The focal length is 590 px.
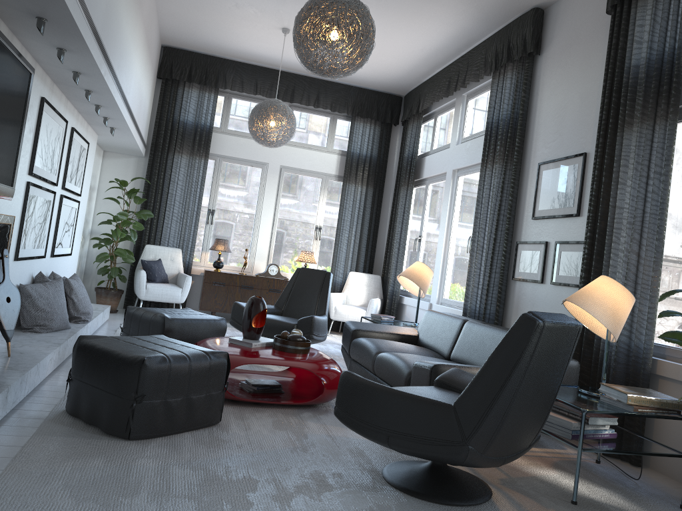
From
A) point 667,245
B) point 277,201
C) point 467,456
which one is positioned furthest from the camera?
point 277,201

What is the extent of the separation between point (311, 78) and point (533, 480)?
19.8 feet

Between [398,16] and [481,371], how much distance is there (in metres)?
4.27

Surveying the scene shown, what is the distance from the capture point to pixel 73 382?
2839 mm

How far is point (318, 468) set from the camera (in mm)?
2553

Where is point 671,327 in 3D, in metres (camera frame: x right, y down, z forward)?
(1.89, 0.55, 3.38)

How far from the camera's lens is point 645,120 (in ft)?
11.7

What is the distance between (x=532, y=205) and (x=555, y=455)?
2.16 meters

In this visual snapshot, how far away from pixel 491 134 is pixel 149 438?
4067 mm

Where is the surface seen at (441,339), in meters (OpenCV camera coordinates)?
(0.75, 0.81, 4.43)

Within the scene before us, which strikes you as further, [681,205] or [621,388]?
[681,205]

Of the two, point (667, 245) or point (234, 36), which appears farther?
point (234, 36)

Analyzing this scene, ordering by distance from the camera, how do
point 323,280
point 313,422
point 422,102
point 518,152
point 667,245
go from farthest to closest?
point 422,102, point 323,280, point 518,152, point 667,245, point 313,422

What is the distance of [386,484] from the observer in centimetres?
247

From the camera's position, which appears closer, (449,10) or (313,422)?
(313,422)

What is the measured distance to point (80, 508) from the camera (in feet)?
6.26

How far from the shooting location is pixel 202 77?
7401 millimetres

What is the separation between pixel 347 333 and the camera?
480 cm

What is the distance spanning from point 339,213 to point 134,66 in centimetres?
341

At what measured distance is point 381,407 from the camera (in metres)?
2.34

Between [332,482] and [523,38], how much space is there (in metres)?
4.16

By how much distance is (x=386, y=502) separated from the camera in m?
2.28

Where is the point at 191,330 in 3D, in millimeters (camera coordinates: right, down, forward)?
(-1078, 711, 4253)
